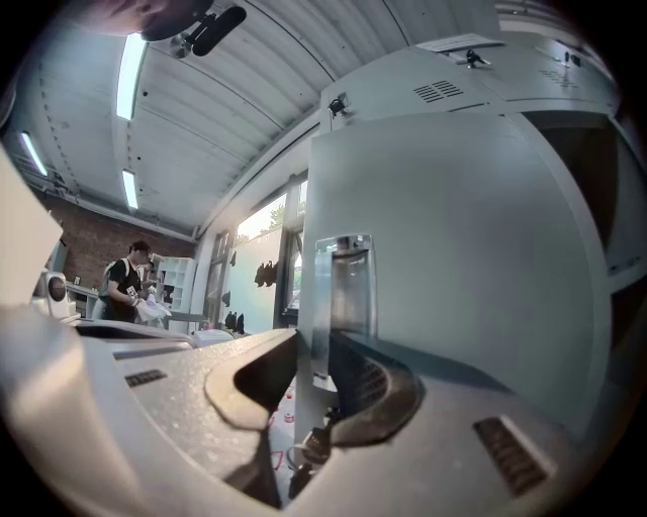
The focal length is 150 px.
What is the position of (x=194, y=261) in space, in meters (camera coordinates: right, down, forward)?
(-2.725, 0.094, 2.879)

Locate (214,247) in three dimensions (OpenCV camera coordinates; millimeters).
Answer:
(-2297, -203, 3074)

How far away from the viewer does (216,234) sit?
10.410 ft

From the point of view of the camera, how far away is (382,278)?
0.102 meters

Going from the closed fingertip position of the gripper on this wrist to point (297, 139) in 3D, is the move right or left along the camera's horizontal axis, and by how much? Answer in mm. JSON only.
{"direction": "left", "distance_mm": 183}

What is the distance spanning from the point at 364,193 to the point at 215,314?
2.954 metres

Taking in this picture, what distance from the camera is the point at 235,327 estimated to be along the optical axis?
1.794m

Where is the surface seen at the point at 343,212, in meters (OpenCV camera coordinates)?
(0.022, -0.036, 0.121)

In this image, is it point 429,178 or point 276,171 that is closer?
point 429,178

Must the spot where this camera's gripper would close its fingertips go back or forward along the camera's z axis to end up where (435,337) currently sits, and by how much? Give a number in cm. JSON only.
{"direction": "back", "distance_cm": 3.0}

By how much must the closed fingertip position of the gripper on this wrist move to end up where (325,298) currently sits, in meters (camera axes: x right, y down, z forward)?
(0.013, -0.023, 0.001)

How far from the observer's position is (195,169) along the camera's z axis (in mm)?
1719

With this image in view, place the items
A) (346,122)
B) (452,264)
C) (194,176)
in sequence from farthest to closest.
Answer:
(194,176), (346,122), (452,264)

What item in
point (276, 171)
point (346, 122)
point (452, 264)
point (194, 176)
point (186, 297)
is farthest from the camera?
point (186, 297)

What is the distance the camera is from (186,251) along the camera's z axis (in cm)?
317.0

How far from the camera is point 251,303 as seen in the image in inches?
65.30

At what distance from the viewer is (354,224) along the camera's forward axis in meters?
0.115

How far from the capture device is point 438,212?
0.096 meters

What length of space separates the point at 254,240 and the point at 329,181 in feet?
6.773

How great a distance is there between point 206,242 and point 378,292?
3.840 m

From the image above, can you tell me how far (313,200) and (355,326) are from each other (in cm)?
10.9

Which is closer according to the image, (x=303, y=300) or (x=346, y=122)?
(x=303, y=300)

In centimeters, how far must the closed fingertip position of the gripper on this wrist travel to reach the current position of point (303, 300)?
2.1

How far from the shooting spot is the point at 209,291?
267.6cm

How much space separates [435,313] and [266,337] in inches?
4.51

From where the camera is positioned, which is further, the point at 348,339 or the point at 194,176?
the point at 194,176

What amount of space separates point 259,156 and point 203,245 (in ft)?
8.045
